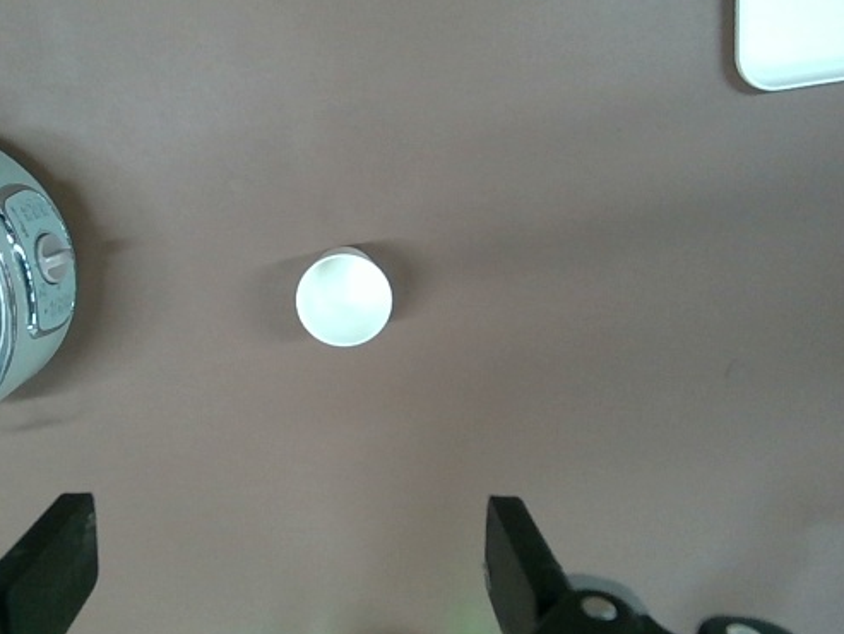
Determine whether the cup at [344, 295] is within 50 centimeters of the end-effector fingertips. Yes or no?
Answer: yes
